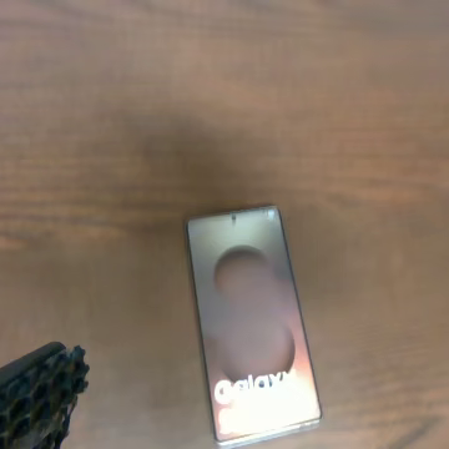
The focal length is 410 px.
**left or right to line up w/ the phone at (257, 359)?**
Left, that's it.

**how much further forward from fingertips to the phone at (257, 359)
A rough figure will do.**
Around 15 cm forward.

